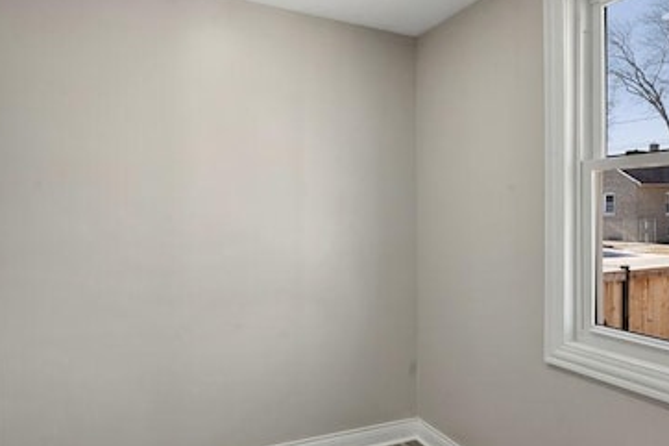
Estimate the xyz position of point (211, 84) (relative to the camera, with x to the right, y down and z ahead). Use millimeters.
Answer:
(-586, -678, 2448)

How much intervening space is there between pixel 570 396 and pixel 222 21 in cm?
229

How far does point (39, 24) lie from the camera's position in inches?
84.6

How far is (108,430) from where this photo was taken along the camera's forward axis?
2.32 metres

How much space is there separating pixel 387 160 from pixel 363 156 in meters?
0.16

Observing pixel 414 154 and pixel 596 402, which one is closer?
pixel 596 402

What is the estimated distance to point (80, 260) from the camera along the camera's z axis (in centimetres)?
225

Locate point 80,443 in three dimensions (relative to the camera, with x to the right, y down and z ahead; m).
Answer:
(-1.09, 0.95, 2.28)

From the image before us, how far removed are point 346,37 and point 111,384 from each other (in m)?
2.08

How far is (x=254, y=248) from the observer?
2584mm

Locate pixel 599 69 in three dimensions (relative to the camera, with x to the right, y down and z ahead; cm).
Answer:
(106, -61, 191)

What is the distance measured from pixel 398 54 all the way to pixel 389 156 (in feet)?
1.98

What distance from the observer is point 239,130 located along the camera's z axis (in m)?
2.52

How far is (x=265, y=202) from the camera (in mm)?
2595

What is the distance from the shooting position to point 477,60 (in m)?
2.43

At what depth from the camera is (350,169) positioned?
2.80m

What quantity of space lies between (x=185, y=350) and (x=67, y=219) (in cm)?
79

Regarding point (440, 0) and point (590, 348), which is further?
point (440, 0)

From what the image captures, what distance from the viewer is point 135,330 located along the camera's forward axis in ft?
7.72

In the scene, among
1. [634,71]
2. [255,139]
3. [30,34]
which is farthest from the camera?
[255,139]

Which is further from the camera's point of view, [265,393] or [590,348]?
[265,393]

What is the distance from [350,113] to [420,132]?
0.45 meters

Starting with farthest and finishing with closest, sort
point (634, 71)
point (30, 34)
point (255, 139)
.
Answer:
point (255, 139)
point (30, 34)
point (634, 71)
